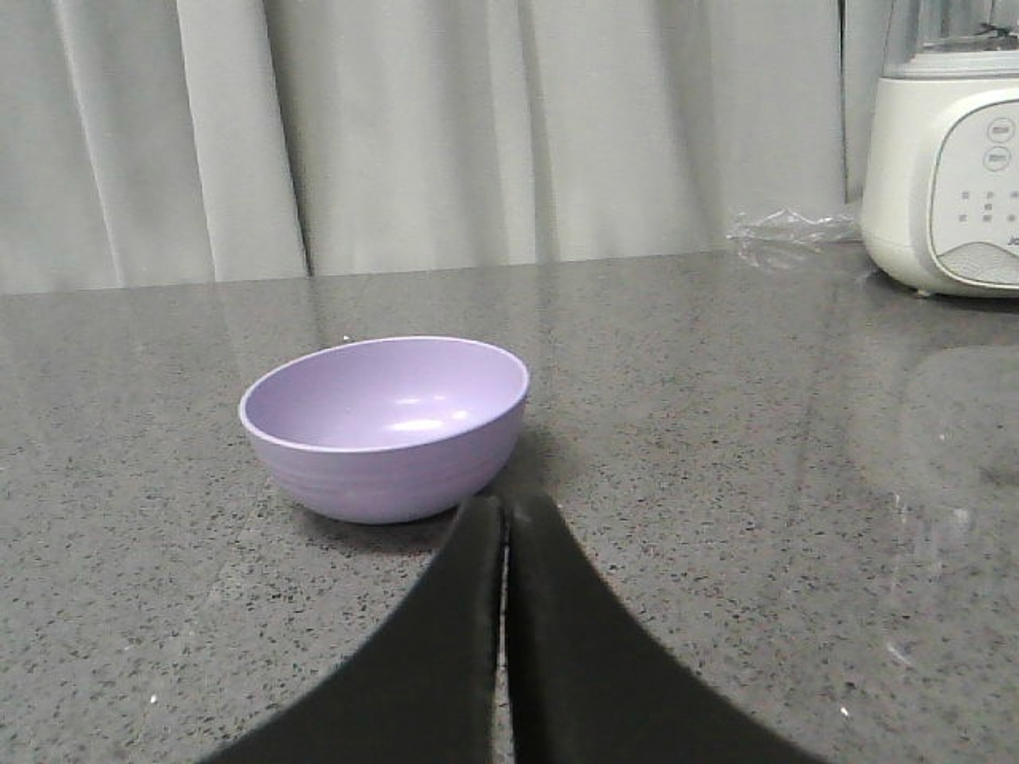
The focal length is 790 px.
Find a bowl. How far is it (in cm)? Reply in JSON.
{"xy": [376, 430], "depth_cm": 41.9}
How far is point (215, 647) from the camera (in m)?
0.30
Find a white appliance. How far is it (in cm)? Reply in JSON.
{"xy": [940, 214], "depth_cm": 57.7}
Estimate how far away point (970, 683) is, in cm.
26.2
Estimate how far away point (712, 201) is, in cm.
83.1
